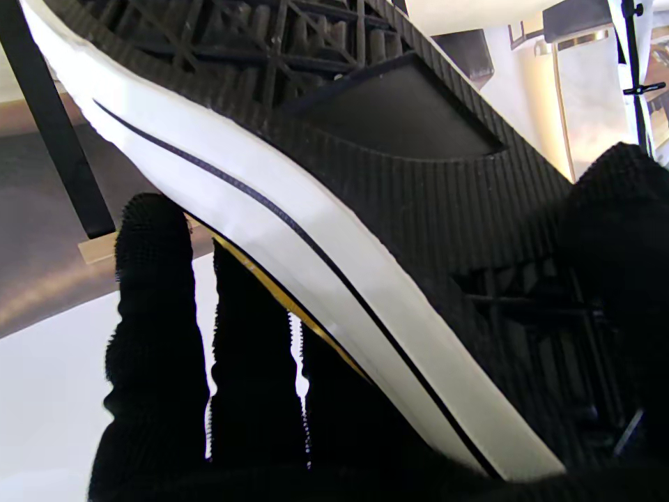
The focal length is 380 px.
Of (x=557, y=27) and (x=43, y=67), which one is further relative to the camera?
(x=557, y=27)

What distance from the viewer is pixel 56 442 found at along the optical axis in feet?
1.295

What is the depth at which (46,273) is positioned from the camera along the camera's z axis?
1.302 ft

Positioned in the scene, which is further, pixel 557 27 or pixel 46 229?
pixel 557 27

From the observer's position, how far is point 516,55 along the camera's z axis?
2.774 feet

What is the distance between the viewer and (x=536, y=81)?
87.3 centimetres

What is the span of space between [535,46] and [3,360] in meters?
1.093

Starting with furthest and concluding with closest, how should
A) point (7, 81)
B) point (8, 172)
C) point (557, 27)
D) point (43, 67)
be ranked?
point (557, 27), point (8, 172), point (7, 81), point (43, 67)

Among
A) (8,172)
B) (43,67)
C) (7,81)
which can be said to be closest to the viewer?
(43,67)

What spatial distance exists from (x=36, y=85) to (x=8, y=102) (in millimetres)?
202

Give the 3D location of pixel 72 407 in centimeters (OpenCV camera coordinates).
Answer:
(-28.7, 17.1, 40.6)

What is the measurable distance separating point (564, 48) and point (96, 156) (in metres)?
0.977

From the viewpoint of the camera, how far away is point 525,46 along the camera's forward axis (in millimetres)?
854

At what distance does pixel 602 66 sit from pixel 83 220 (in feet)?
3.647

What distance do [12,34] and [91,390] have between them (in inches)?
14.38

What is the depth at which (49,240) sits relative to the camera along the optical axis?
1.303ft

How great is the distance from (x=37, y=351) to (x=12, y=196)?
6.48 inches

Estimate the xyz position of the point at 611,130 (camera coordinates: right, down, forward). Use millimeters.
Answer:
(673, -295, 940)

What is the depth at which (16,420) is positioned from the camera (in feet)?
1.238

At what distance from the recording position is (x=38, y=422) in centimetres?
38.8

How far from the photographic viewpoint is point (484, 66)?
80.3cm

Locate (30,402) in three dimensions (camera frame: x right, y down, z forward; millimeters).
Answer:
(-319, 159, 386)

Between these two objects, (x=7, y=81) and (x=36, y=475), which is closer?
(x=7, y=81)
